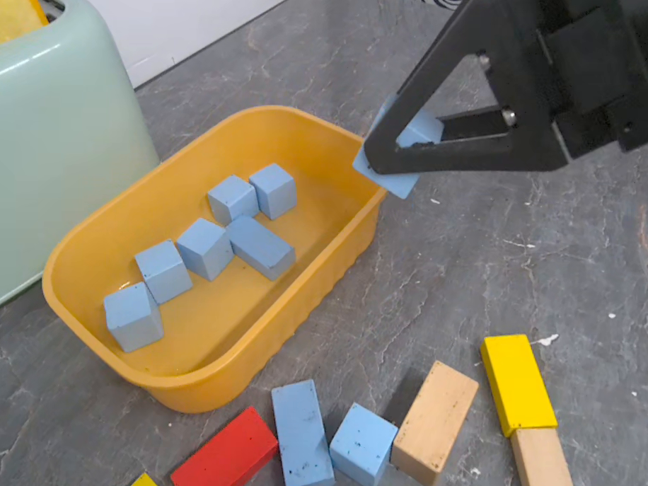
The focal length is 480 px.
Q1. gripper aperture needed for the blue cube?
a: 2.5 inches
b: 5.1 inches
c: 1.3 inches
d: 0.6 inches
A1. c

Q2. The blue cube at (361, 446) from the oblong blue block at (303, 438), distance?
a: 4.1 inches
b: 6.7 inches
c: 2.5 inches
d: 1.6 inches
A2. d

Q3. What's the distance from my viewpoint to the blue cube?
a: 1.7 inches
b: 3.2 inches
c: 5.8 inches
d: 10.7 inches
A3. d

